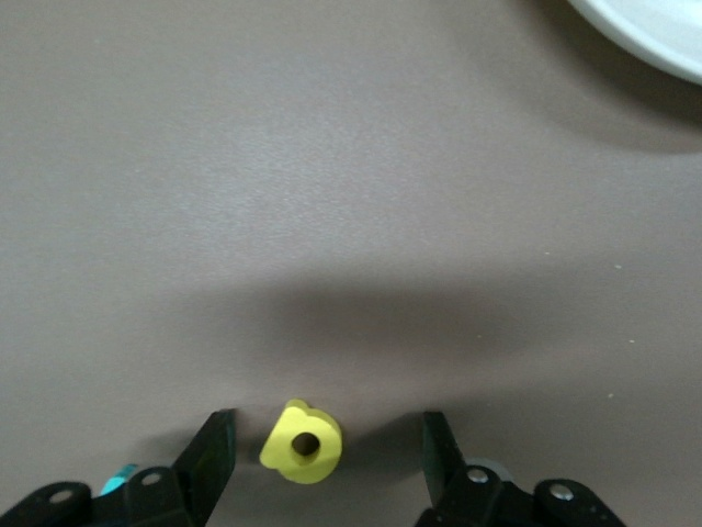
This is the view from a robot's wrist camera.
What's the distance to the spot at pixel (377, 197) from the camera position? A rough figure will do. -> Estimated at 15 centimetres.
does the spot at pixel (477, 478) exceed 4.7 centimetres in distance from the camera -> Yes.
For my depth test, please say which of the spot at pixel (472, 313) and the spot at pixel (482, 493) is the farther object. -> The spot at pixel (472, 313), it's more distant.
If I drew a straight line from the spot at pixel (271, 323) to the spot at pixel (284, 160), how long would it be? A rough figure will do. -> My estimate is 6 centimetres.
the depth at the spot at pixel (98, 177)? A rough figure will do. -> I'd estimate 15 centimetres.
